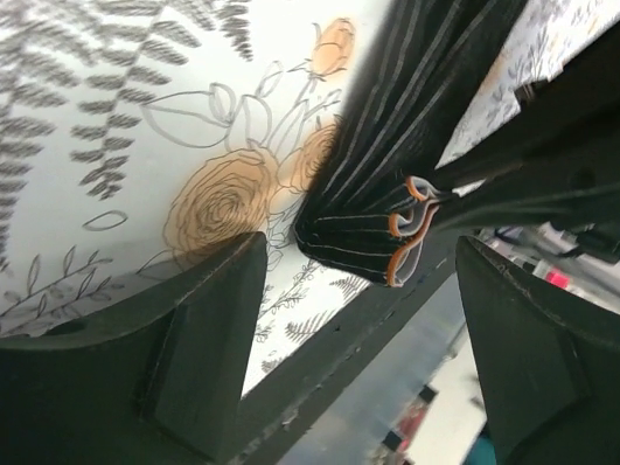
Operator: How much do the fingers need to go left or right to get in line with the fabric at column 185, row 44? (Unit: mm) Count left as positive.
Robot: 36
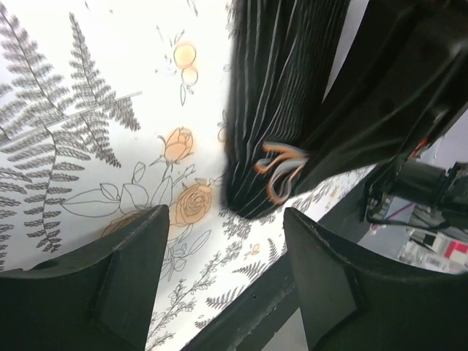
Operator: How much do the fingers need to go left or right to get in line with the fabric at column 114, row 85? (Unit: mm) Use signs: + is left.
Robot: 46
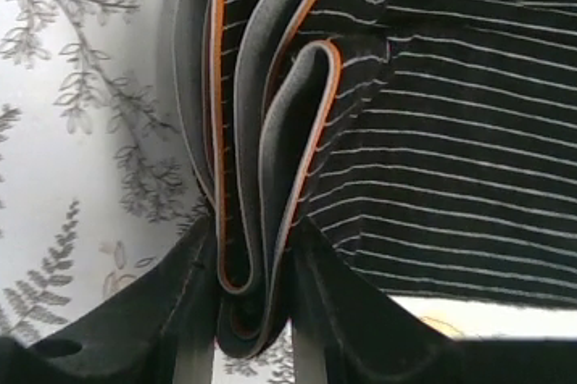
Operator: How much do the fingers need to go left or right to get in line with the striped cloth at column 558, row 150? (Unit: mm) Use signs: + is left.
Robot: -85
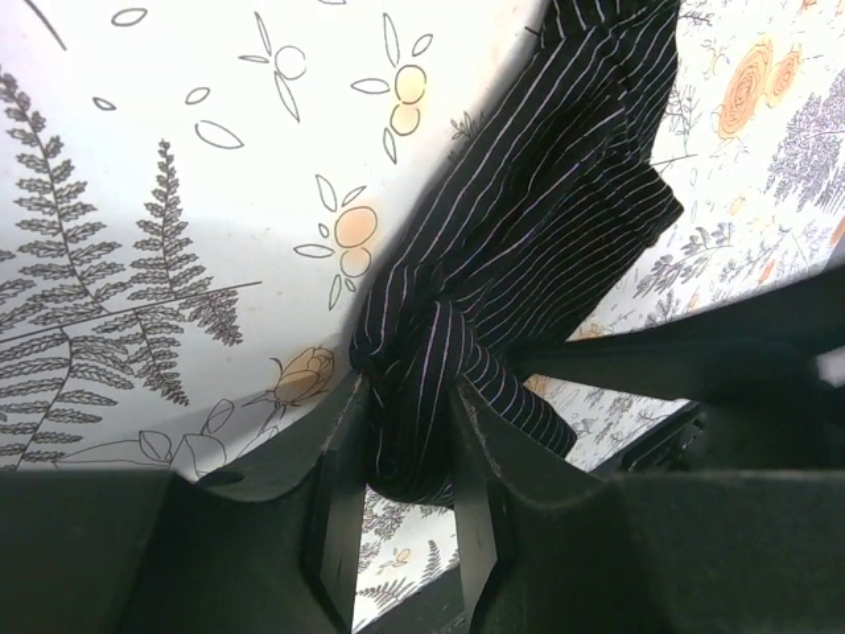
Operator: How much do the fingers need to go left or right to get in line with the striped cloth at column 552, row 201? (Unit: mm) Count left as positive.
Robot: -42
